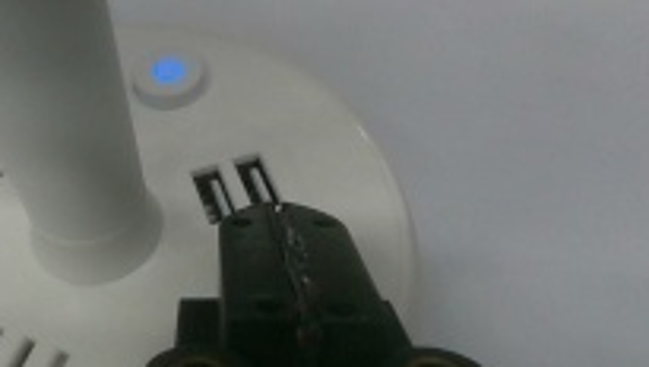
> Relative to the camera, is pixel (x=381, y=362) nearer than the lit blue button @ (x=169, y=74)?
Yep
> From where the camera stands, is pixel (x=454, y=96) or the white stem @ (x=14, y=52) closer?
The white stem @ (x=14, y=52).
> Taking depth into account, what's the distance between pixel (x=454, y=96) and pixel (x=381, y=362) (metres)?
Straight line: 0.13 metres.
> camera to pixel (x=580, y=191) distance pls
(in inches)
The camera is 7 inches from pixel (x=580, y=191).
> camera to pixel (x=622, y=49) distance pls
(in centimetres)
Maybe 21 centimetres.
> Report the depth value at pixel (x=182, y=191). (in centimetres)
Close to 13 centimetres.
